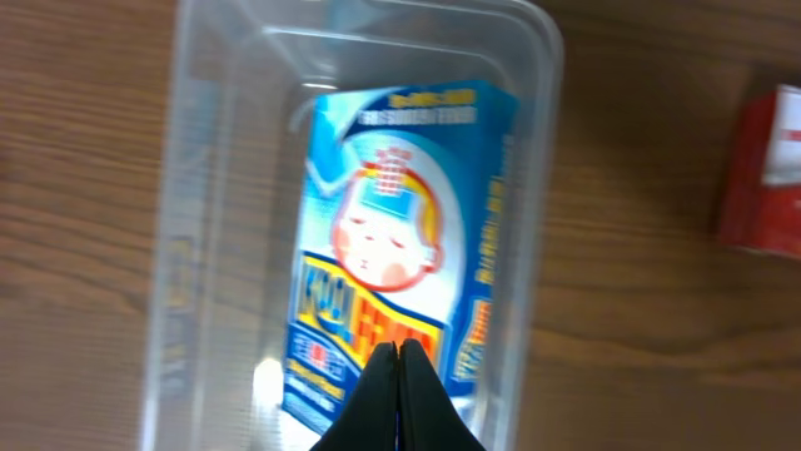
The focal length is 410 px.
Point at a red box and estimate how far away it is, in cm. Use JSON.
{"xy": [760, 219], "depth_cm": 21.1}
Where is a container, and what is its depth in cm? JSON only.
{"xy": [232, 196], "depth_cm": 23.8}
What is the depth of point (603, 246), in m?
0.241
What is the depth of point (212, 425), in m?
0.245
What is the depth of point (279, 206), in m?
0.238
